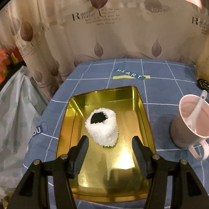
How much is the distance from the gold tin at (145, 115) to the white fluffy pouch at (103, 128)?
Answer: 3.3 inches.
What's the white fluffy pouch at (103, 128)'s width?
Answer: 2.3 inches.
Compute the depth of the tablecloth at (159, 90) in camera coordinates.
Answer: 10.8 inches.
